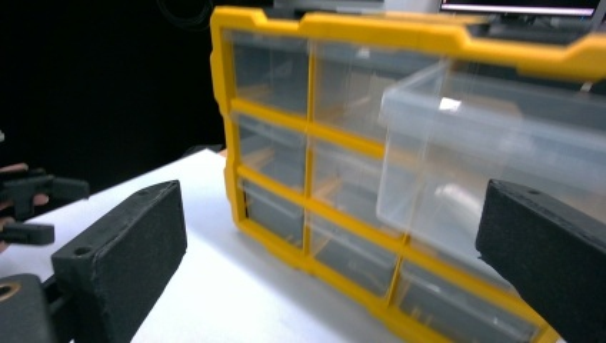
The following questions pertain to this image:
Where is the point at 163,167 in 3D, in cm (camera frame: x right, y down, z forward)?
(-29.5, -0.7, 65.9)

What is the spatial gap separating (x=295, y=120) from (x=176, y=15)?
1.24m

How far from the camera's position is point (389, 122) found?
5.98 inches

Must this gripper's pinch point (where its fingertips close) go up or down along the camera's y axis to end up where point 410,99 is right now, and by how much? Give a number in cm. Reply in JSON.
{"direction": "up", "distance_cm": 3.9}

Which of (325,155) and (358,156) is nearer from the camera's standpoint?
(358,156)

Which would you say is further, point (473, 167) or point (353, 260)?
point (353, 260)

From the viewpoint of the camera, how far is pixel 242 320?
359 mm

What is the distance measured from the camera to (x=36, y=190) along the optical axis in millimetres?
374

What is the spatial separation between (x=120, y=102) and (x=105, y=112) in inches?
2.75

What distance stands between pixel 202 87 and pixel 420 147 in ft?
4.99

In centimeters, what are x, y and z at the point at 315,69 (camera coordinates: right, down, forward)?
(1.2, -9.5, 28.8)

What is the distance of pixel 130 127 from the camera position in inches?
50.81

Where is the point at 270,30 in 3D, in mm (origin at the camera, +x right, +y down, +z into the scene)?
(-30, -134, 295)

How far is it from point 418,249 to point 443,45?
0.602 feet

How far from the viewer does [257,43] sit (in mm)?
309

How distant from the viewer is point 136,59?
121.4 centimetres

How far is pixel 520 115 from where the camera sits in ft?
0.58

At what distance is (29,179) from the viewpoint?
1.230 ft

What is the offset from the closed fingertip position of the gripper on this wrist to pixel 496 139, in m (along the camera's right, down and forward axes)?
(0.070, -0.019, 0.013)

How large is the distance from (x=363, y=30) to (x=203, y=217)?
1.307 feet

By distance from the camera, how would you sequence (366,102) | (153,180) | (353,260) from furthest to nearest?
1. (153,180)
2. (353,260)
3. (366,102)

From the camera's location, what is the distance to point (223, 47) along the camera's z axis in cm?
34.9

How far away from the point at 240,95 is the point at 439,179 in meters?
0.28

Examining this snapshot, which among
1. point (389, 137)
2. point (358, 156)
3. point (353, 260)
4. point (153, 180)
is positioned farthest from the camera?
point (153, 180)

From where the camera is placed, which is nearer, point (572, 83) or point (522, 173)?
point (522, 173)

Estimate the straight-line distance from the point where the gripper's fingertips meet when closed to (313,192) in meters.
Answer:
0.25

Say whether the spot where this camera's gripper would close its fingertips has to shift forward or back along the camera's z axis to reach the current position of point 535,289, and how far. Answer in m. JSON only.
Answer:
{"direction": "back", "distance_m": 0.036}
